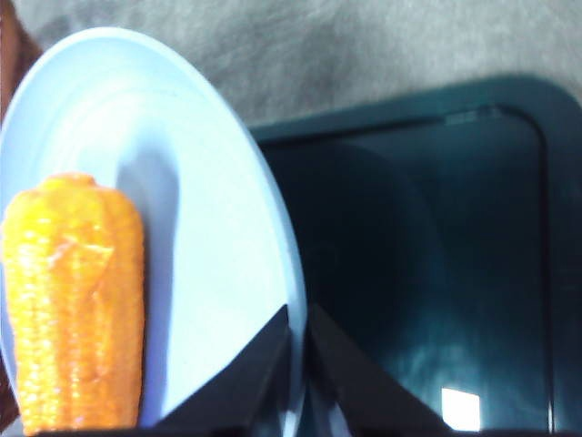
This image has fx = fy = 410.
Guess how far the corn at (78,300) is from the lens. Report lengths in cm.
About 15 centimetres.

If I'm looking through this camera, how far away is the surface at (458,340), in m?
That's 0.14 metres.

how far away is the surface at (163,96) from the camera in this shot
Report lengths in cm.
Around 16 centimetres.

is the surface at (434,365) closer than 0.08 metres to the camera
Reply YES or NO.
NO

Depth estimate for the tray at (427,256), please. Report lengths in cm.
Somewhere near 15 centimetres.

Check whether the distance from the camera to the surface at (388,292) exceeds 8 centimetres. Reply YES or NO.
YES

